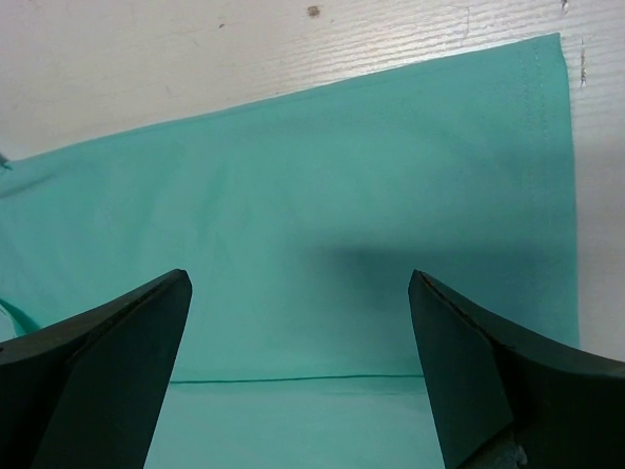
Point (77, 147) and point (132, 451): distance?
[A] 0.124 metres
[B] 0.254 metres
[B]

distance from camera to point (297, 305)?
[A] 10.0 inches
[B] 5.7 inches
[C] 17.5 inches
[A]

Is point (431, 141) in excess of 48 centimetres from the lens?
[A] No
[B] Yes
[A]

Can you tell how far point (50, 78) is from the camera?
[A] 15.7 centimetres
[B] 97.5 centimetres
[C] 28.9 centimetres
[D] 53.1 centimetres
[C]

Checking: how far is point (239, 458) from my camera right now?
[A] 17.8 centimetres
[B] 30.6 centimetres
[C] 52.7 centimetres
[B]

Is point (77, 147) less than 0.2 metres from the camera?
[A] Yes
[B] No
[B]

